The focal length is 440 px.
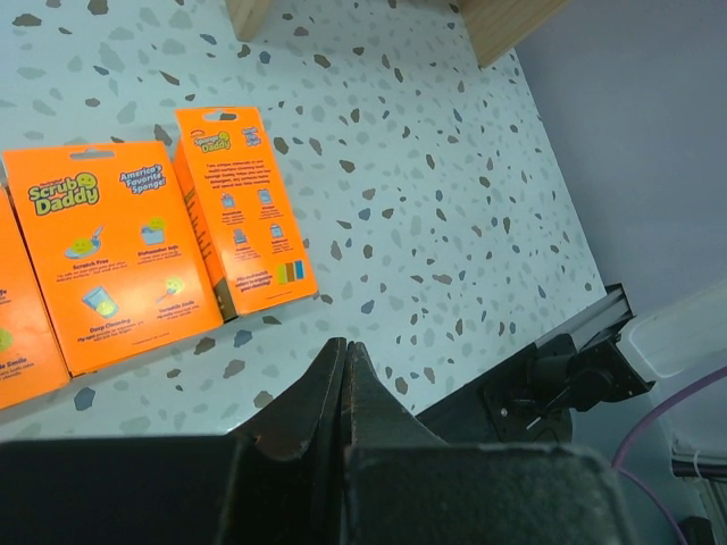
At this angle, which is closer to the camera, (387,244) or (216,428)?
(216,428)

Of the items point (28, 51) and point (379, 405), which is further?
point (28, 51)

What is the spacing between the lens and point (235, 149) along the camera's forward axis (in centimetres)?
34.3

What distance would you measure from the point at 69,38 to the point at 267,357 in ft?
1.012

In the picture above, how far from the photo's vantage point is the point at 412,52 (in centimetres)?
59.1

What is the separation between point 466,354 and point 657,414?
0.227 metres

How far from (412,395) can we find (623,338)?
217mm

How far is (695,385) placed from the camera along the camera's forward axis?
0.440 m

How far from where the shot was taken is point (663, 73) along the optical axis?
620 millimetres

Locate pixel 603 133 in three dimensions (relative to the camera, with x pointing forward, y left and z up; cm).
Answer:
(70.1, -37.3, 22.9)

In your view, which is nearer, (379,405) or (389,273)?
(379,405)

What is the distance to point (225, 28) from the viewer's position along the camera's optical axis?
1.441ft

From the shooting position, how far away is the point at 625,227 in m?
0.715

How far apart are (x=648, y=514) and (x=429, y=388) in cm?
43.7

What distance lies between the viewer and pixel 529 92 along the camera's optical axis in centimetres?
73.5

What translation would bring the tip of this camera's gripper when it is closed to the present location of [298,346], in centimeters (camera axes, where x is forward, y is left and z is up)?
(25.9, 5.8, -4.0)

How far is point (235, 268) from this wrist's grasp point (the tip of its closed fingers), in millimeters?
197

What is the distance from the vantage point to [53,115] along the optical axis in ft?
1.109

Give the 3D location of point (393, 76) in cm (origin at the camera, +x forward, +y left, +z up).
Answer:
(56.0, -2.9, 25.4)

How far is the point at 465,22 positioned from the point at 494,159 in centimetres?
22.9

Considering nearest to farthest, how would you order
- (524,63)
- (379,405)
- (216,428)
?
1. (379,405)
2. (216,428)
3. (524,63)

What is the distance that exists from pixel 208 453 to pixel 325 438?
4.5cm

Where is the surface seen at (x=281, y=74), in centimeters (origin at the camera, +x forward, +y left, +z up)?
(46.4, 9.4, 21.3)

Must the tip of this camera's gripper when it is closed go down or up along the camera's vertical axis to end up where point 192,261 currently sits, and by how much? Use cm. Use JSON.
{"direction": "up", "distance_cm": 3.5}

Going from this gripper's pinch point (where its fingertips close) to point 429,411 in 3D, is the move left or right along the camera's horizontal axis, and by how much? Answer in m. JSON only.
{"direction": "right", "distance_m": 0.071}

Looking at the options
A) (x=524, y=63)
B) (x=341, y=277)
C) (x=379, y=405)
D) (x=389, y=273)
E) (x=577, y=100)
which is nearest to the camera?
(x=379, y=405)

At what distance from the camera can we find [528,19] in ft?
1.967
